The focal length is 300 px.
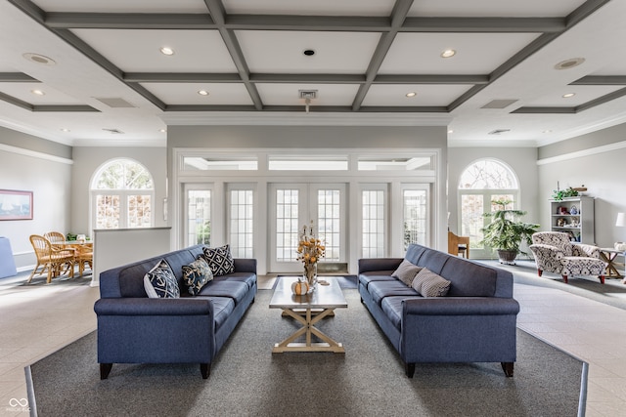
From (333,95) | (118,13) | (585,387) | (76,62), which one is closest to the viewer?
(585,387)

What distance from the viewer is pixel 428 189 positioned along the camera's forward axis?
20.0 ft

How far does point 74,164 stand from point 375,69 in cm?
802

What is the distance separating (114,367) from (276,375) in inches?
55.3

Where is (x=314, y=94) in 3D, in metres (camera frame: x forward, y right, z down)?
(4.85, 0.02, -1.84)

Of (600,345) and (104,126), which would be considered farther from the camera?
(104,126)

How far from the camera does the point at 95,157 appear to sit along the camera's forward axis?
785 centimetres

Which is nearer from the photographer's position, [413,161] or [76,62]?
[76,62]

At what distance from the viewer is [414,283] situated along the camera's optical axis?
339 cm

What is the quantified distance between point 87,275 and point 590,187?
11.0 meters

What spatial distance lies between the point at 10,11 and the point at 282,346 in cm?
394

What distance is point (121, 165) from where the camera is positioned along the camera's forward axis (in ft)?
26.3

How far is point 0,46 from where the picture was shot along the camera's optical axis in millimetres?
3297

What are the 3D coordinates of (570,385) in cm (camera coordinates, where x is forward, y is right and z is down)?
(231, 197, 136)

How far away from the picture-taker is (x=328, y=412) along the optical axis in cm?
198

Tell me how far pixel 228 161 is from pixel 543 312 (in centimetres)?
583

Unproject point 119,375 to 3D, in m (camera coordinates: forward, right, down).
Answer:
(2.44, -1.56, 1.35)

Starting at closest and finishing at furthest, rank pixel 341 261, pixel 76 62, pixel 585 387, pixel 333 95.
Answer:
1. pixel 585 387
2. pixel 76 62
3. pixel 333 95
4. pixel 341 261

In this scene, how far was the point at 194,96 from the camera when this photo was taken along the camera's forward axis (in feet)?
16.4

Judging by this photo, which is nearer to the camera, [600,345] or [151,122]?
[600,345]

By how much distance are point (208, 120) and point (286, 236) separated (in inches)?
106

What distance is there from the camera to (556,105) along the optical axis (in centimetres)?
561

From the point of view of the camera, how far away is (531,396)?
7.09 feet
